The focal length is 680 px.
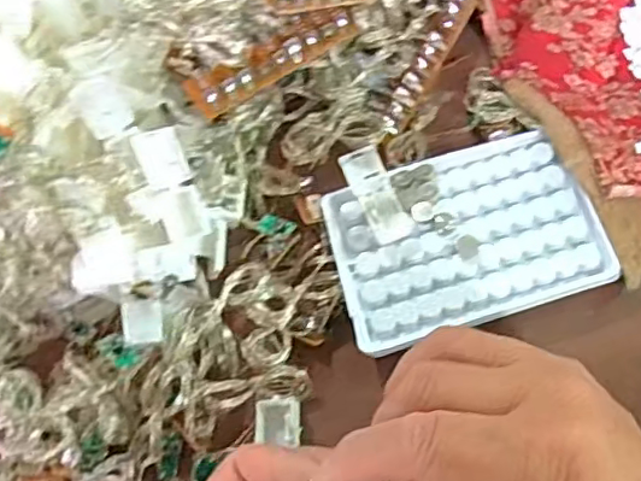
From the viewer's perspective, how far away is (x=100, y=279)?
34.9cm

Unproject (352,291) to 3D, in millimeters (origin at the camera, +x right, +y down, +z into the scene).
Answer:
(18, 25, 336)

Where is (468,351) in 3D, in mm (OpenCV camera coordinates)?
(50, 37, 221)

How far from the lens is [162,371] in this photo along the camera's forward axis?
1.108 feet

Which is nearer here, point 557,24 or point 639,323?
point 639,323

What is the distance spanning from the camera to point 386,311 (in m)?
0.329

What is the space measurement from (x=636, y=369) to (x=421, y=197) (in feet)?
0.450

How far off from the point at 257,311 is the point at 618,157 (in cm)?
19.5

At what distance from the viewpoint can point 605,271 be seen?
0.308 metres

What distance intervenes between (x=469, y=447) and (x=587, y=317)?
0.161 m

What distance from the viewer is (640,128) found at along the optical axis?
0.340m

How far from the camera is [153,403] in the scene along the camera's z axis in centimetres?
33.3

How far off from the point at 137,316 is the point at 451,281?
15.1 centimetres

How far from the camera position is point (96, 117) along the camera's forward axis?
0.366 metres

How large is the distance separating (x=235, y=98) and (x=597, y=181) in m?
0.188

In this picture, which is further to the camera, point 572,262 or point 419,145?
point 419,145

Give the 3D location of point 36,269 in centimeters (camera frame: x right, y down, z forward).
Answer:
(-13.4, 1.5, 36.5)

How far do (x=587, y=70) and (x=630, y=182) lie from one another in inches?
2.97

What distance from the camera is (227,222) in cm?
37.3

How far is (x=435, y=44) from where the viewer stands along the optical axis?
0.388 meters
